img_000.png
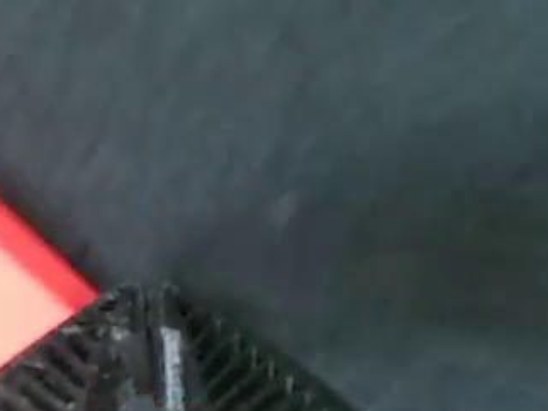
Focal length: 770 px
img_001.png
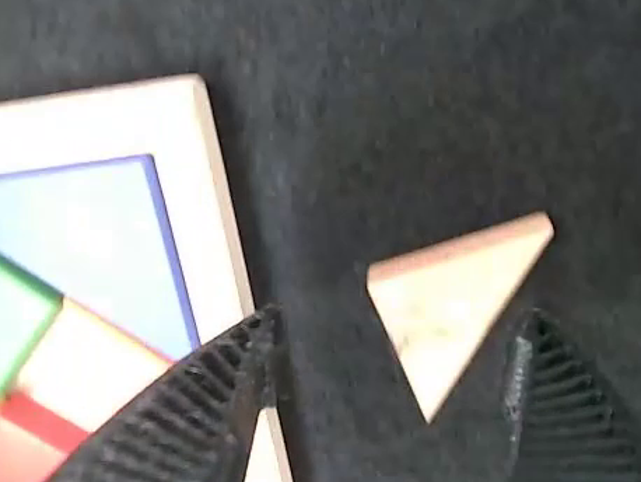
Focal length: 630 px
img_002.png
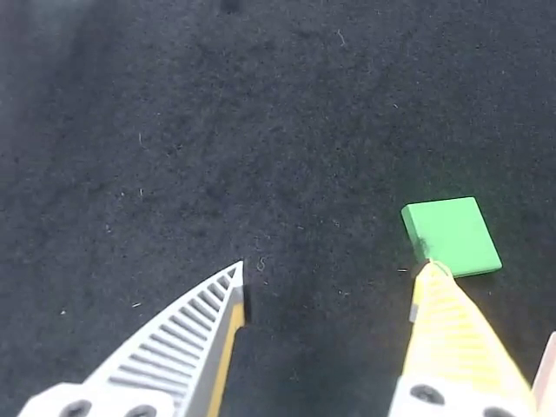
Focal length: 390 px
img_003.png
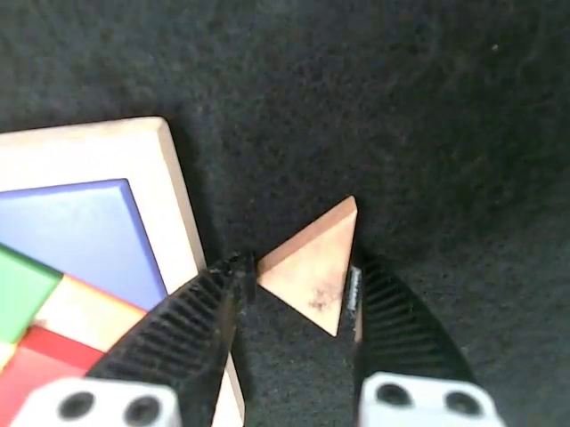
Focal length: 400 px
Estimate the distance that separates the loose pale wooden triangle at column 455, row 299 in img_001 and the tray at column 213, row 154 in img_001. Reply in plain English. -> The vector from the loose pale wooden triangle at column 455, row 299 in img_001 to the tray at column 213, row 154 in img_001 has a length of 2.1 inches.
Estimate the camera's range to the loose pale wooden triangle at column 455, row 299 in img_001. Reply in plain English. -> The estimated depth of the loose pale wooden triangle at column 455, row 299 in img_001 from the camera is 4.8 inches.
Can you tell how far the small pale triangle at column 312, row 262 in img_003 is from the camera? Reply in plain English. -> Looking through the camera, the small pale triangle at column 312, row 262 in img_003 is about 4.3 inches away.
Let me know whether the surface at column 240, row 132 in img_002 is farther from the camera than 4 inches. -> Yes.
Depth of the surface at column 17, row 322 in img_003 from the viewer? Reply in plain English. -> From where the picture was taken, the surface at column 17, row 322 in img_003 is about 4.4 inches away.
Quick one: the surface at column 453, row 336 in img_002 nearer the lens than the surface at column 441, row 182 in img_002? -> Yes.
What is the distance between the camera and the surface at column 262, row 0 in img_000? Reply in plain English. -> Looking through the camera, the surface at column 262, row 0 in img_000 is about 3.9 inches away.
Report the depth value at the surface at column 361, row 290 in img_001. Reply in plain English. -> The surface at column 361, row 290 in img_001 sits 5.1 inches from the camera.
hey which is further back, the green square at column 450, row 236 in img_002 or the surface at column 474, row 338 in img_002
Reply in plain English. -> For the green square at column 450, row 236 in img_002 versus the surface at column 474, row 338 in img_002, the deeper object is the green square at column 450, row 236 in img_002.
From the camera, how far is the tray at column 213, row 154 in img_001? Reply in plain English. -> The distance between the lens and the tray at column 213, row 154 in img_001 is 4.5 inches.
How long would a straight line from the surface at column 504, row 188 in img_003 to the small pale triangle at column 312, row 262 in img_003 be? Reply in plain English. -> In the real scene, the surface at column 504, row 188 in img_003 and the small pale triangle at column 312, row 262 in img_003 are separated by 2.1 inches, point to point.
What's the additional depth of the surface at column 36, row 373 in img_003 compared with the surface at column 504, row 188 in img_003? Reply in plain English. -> The range offset of the surface at column 36, row 373 in img_003 beyond the surface at column 504, row 188 in img_003 is 0.9 inches.
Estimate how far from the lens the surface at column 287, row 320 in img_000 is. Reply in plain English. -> Measured from the camera, the surface at column 287, row 320 in img_000 is 5.0 inches away.
